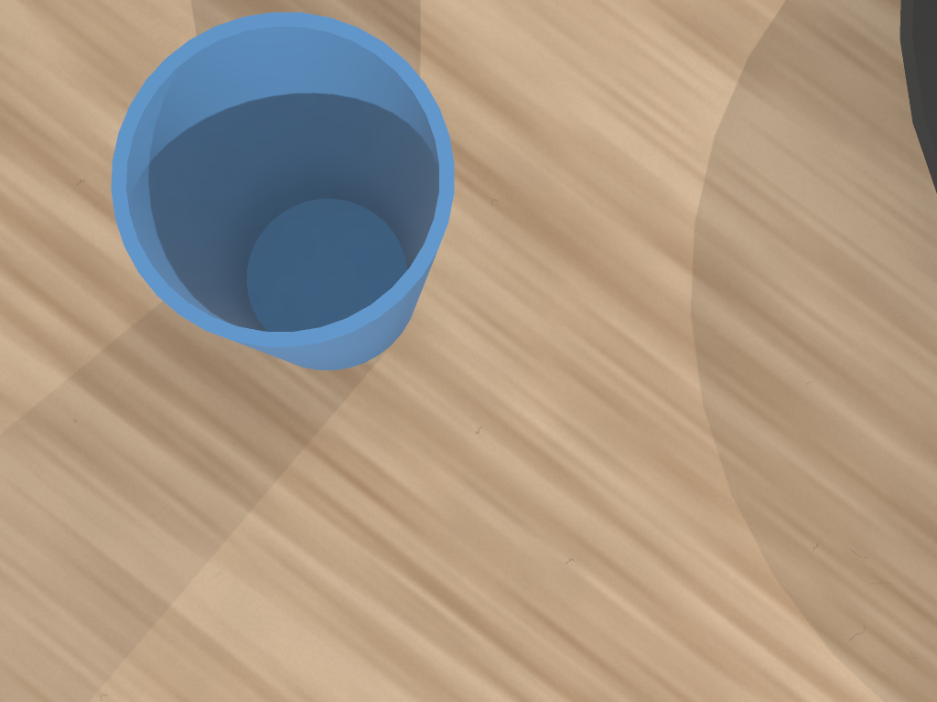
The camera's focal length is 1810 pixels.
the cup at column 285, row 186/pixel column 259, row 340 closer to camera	pixel column 259, row 340
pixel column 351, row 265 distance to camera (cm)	46.9
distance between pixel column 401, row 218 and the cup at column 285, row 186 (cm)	3.1
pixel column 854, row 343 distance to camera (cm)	47.0
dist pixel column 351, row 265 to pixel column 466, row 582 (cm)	8.7
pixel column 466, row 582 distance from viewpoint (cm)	46.1
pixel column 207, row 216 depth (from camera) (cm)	42.3
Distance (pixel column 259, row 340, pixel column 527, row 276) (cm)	13.2
